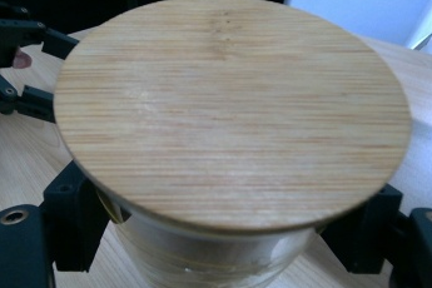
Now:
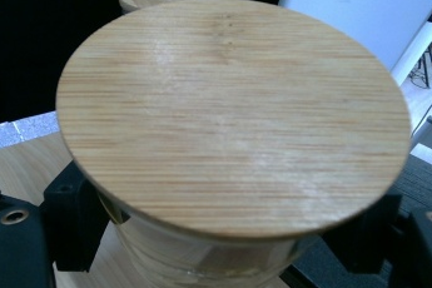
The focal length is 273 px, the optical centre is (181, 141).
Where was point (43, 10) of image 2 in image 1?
out of view
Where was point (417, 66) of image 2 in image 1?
out of view
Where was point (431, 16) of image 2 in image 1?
out of view
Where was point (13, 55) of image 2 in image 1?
[30, 5]
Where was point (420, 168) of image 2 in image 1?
out of view
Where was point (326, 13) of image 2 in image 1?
out of view
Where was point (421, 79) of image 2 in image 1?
out of view
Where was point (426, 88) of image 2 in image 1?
out of view
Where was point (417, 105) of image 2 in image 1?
out of view
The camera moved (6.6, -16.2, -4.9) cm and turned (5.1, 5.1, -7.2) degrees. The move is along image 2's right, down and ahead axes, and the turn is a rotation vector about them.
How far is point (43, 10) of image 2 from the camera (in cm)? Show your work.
Match in image 1: out of view, so can't triangulate
Depth ≈ 105.1 cm
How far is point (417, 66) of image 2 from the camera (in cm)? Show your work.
Match in image 1: out of view, so can't triangulate
Depth ≈ 325.3 cm
